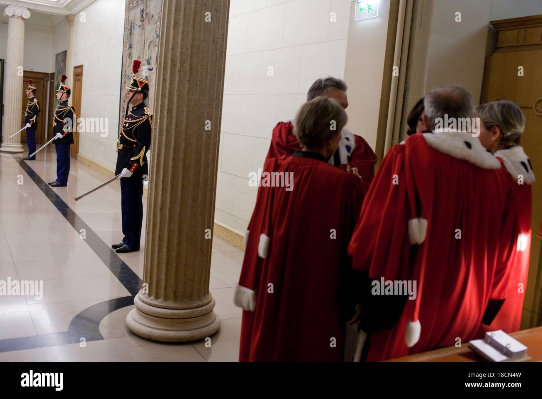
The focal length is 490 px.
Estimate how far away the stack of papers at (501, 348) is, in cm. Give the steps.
Opposite edges: (472, 350), (521, 343)
Actual span ≈ 17.2 cm
Span in the image = √((521 - 472)² + (350 - 343)²) = 49 px
Depth = focal length × actual span / span in the image = 490 × 17.2 / 49 = 172.0 cm
